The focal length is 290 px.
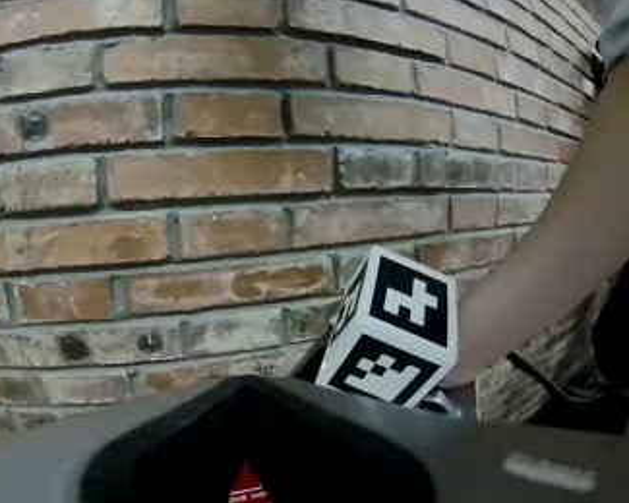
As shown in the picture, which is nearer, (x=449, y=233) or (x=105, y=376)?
(x=105, y=376)

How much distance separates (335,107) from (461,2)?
309mm

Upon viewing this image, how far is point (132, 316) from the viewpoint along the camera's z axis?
261 mm

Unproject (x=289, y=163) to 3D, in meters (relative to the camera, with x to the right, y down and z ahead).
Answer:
(-0.024, -0.092, 0.298)

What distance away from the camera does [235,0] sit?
9.24 inches

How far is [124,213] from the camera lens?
0.237m

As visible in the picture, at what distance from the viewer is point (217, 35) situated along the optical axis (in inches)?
9.31

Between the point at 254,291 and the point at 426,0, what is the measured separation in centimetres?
45.2

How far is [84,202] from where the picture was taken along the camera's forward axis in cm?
21.7

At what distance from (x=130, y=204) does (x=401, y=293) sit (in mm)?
243

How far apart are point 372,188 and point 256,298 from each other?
18.6cm

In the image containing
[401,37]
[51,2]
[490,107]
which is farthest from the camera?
[490,107]

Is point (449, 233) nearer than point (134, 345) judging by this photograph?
No

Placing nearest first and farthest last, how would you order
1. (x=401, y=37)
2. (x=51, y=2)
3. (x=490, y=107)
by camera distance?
1. (x=51, y=2)
2. (x=401, y=37)
3. (x=490, y=107)

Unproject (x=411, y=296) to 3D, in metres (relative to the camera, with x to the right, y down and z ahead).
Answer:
(0.060, 0.028, 0.182)

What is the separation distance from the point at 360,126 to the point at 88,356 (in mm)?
405

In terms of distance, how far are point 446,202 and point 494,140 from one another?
0.485 ft

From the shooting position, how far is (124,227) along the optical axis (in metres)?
0.239

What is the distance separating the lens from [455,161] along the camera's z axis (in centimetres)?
40.0

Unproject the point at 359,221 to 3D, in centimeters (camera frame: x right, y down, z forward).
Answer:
(5.3, -3.5, 35.0)

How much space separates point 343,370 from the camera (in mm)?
178

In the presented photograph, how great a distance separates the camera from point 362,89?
1.039 ft
